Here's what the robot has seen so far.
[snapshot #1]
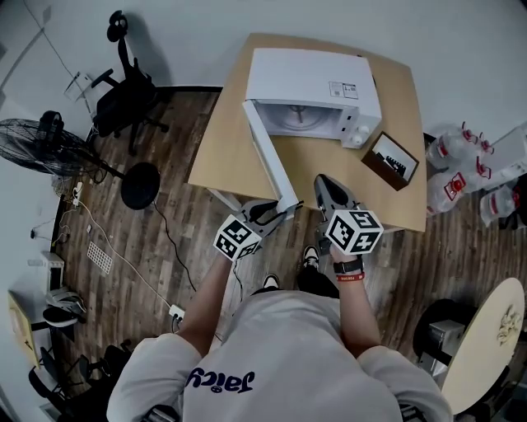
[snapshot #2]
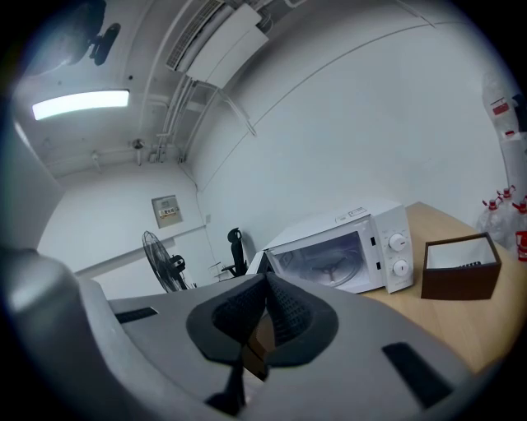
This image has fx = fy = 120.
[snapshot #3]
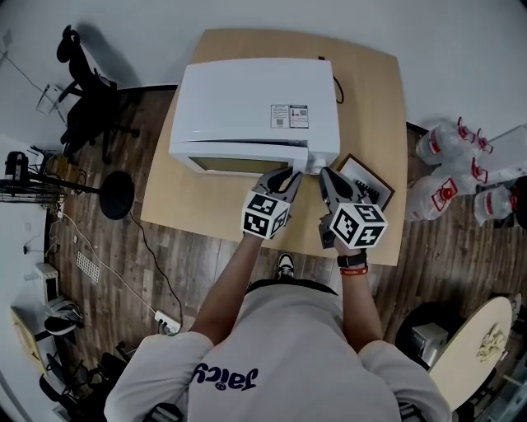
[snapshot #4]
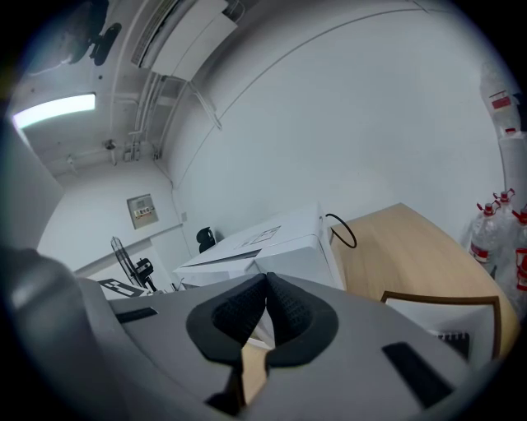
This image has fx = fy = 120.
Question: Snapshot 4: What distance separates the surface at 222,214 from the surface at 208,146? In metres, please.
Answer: 0.9

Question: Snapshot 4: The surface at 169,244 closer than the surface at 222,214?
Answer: No

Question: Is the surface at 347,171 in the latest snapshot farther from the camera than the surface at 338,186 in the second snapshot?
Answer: No

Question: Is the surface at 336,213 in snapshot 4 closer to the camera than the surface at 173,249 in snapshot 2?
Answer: Yes

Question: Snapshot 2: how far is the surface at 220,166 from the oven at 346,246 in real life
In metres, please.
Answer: 2.0

